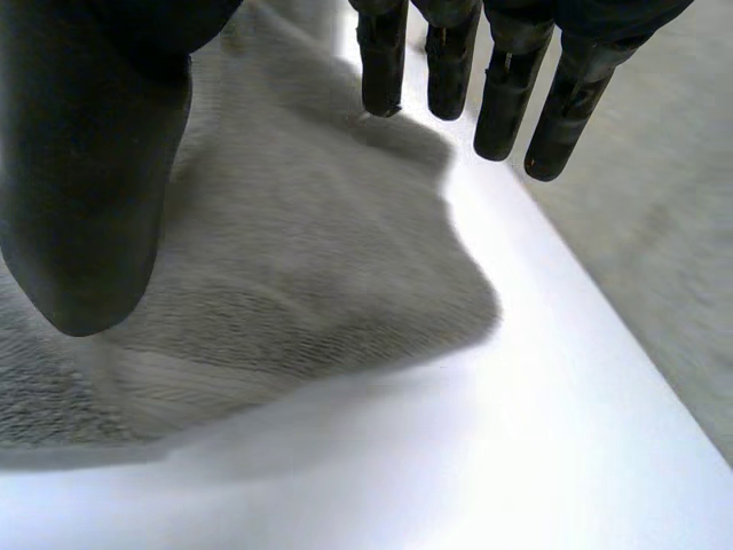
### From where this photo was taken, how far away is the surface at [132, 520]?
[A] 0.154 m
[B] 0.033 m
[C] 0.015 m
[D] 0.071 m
A

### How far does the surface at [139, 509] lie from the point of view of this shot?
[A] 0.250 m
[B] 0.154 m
B

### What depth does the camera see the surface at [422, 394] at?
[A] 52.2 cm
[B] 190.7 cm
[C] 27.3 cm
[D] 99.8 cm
C

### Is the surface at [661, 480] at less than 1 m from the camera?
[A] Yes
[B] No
A

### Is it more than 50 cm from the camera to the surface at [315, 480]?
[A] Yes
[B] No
B

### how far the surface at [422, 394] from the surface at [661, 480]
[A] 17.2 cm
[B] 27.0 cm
B

